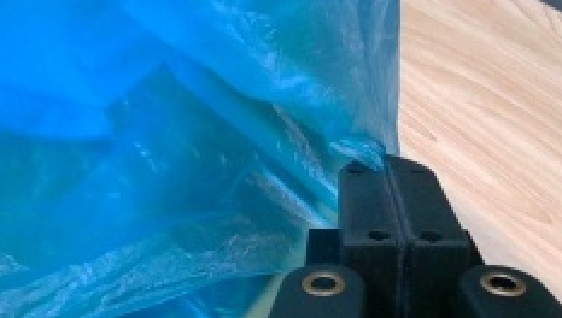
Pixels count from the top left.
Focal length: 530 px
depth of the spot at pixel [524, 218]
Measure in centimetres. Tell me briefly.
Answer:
Depth: 32.9 centimetres.
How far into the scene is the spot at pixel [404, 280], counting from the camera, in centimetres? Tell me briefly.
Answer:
I'd estimate 7.9 centimetres.
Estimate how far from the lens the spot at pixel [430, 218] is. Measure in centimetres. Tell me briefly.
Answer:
8.6 centimetres or so.
